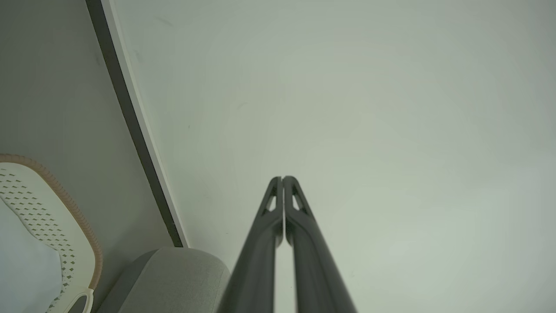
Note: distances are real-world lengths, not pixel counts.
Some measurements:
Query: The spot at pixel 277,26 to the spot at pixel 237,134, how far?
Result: Around 12.4 inches, point to point.
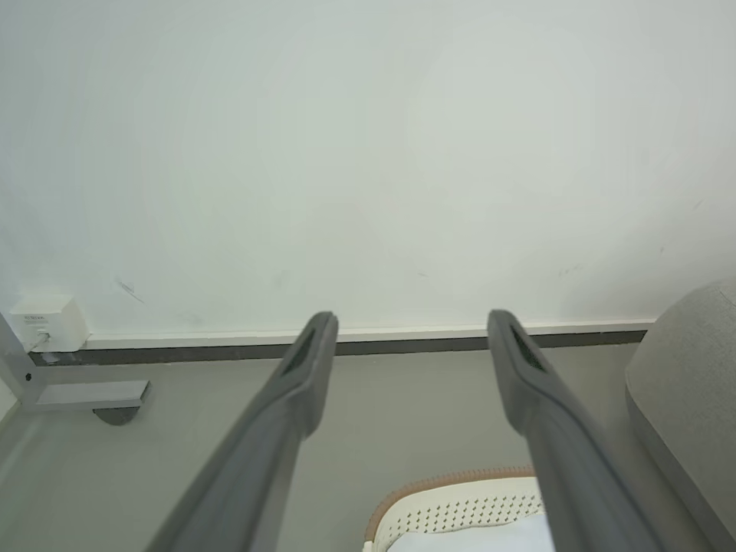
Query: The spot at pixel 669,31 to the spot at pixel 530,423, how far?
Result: Around 28.0 inches, point to point.
